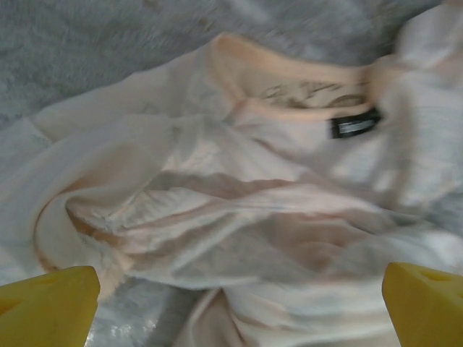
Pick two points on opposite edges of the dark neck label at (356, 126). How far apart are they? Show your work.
Physical size ≈ 1.5 cm
Edge pixels: (353, 115), (358, 134)
Apparent size = √((358 - 353)² + (134 - 115)²) = 20 px
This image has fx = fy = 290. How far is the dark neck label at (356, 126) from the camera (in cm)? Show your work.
Depth = focal length × physical size / apparent size = 290 × 1.5 / 20 = 21.8 cm
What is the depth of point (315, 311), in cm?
15.8
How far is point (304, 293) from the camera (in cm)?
15.5
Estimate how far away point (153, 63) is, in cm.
17.8
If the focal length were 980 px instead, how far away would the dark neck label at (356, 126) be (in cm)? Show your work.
Depth = focal length × physical size / apparent size = 980 × 1.5 / 20 = 73.5 cm
